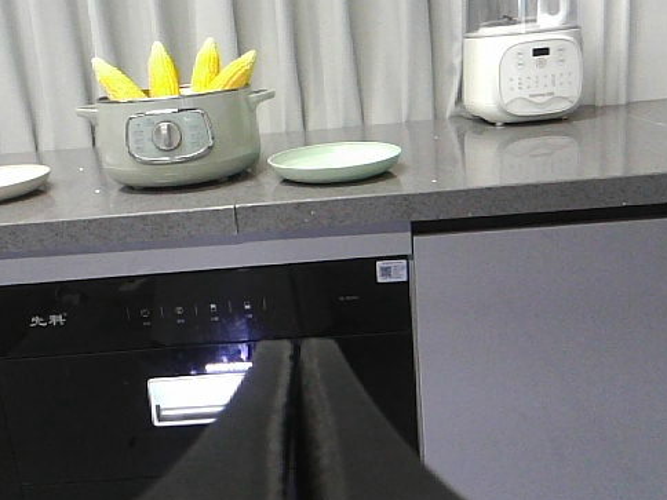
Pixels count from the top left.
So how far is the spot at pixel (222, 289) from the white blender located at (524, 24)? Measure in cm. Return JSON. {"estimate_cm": 77.3}
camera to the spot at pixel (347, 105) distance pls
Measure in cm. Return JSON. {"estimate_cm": 146.2}
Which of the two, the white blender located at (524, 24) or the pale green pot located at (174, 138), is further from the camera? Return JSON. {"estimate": "white blender"}
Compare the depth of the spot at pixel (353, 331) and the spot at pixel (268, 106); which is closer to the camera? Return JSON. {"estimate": "spot at pixel (353, 331)"}
